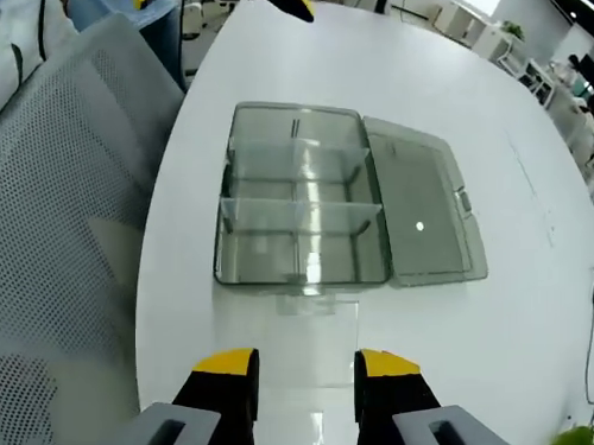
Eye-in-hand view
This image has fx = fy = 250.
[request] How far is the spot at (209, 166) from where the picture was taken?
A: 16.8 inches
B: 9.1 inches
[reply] B
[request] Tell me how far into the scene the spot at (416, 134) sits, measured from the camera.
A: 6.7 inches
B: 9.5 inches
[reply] B
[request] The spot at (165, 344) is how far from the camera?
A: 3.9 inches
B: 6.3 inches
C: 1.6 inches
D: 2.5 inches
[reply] B
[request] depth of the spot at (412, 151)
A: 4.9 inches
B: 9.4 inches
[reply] B
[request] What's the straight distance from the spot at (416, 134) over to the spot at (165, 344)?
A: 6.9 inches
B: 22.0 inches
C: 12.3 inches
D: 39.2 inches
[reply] C
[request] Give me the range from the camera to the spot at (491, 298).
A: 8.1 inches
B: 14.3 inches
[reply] A
